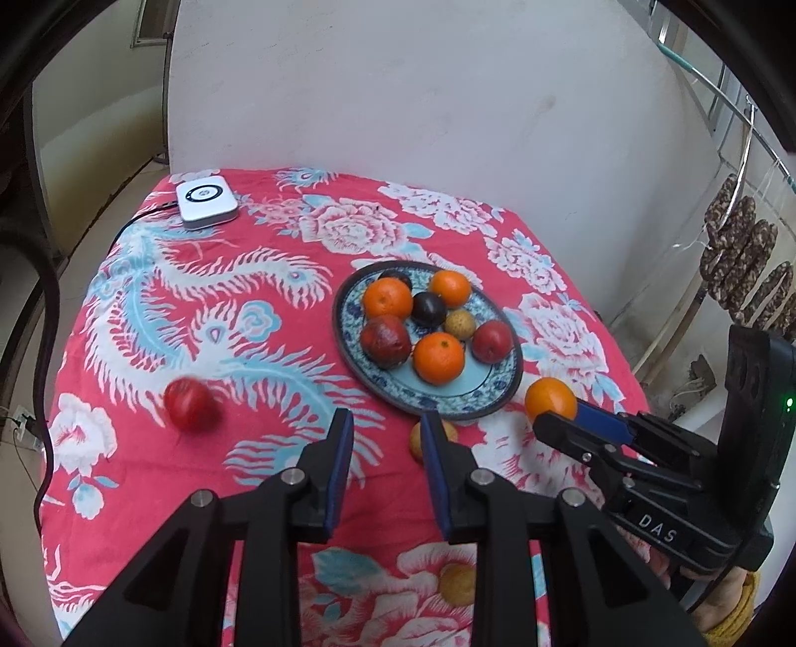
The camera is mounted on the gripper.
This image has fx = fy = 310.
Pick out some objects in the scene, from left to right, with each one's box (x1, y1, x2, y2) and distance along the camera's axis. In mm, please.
1. red fruit: [163, 377, 220, 431]; 129 mm
2. white electronic device: [176, 175, 238, 230]; 243 mm
3. blue patterned plate: [333, 261, 523, 421]; 204 mm
4. red fruit: [360, 315, 411, 369]; 178 mm
5. round brown fruit: [409, 421, 458, 464]; 159 mm
6. dark purple fruit: [411, 292, 447, 328]; 217 mm
7. round brown fruit: [438, 563, 476, 607]; 111 mm
8. round brown fruit: [444, 310, 477, 341]; 215 mm
9. red fruit: [471, 320, 513, 364]; 204 mm

